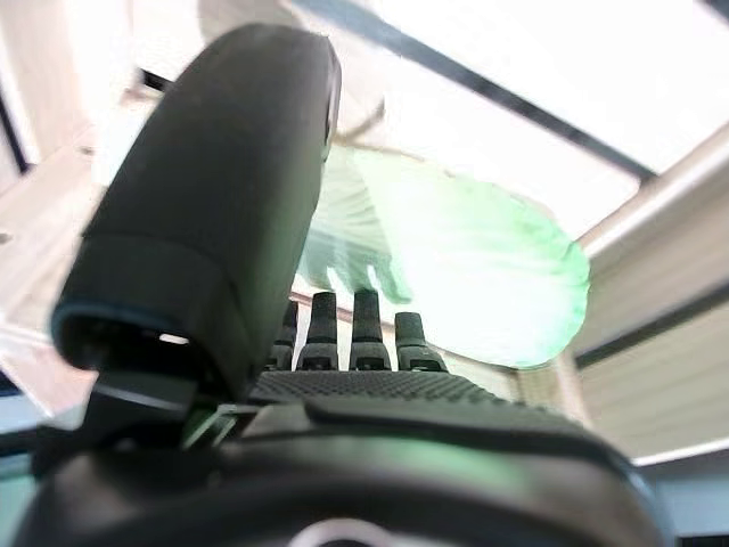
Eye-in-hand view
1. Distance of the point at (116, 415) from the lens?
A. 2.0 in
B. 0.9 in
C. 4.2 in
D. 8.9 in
A. 2.0 in
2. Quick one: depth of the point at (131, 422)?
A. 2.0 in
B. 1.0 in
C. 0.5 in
A. 2.0 in
